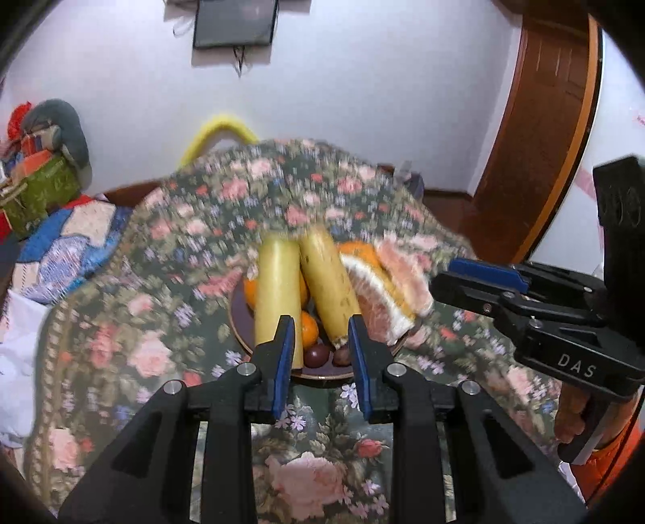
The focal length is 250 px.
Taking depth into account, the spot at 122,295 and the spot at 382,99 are 63 inches apart.
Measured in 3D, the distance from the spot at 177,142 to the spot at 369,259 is 53 inches.
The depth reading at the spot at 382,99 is 50 inches.
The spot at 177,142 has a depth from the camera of 43 inches.
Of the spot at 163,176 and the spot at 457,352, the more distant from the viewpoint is the spot at 163,176.
